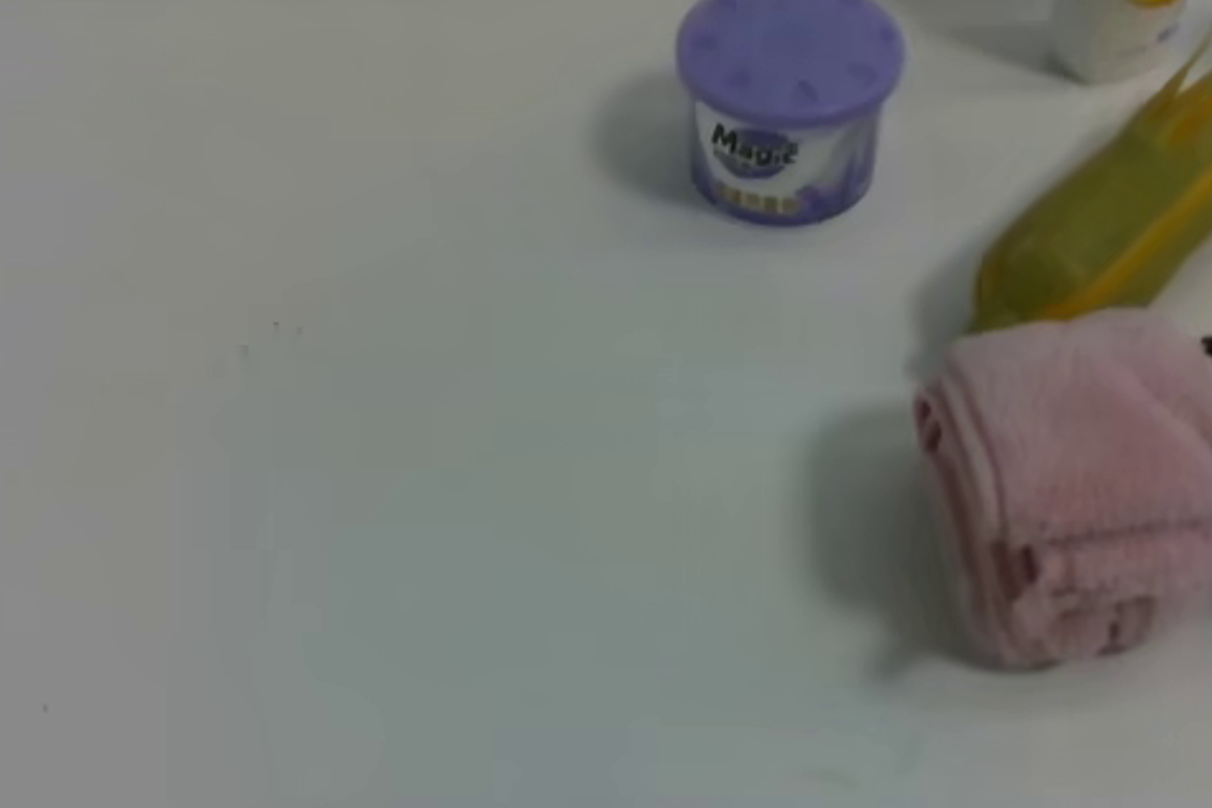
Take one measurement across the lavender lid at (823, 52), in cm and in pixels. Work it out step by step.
True size ≈ 7.3 cm
Opposite edges: (678, 52), (903, 52)
Apparent size = 903 - 678 = 225 px
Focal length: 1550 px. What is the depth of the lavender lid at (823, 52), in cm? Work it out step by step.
Distance from the camera = focal length × true size / apparent size = 1550 × 7.3 / 225 = 50.3 cm
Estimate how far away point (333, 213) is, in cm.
55.3
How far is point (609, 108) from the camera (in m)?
0.580
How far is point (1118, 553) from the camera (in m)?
0.400
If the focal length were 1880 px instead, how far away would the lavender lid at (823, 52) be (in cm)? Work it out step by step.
Distance from the camera = focal length × true size / apparent size = 1880 × 7.3 / 225 = 61.0 cm
